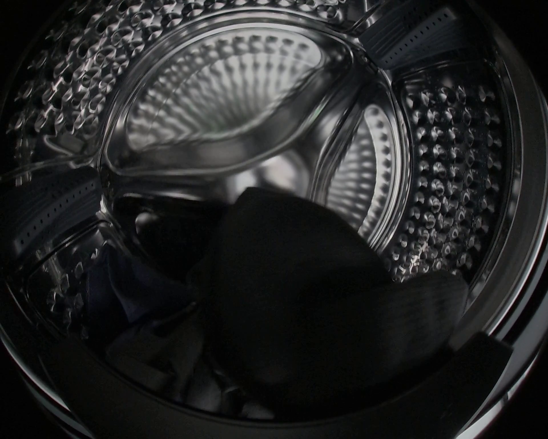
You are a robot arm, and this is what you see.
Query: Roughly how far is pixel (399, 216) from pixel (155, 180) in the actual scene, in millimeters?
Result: Roughly 397 mm in a straight line.
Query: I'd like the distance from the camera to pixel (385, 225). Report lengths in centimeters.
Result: Approximately 24.9 cm.
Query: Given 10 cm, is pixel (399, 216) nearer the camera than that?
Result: nope
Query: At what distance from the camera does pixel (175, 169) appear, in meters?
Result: Pixel (175, 169) sits about 0.148 m away.
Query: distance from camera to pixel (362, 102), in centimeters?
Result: That's 15.5 cm.
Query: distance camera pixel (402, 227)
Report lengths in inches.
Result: I'd estimate 8.9 in.
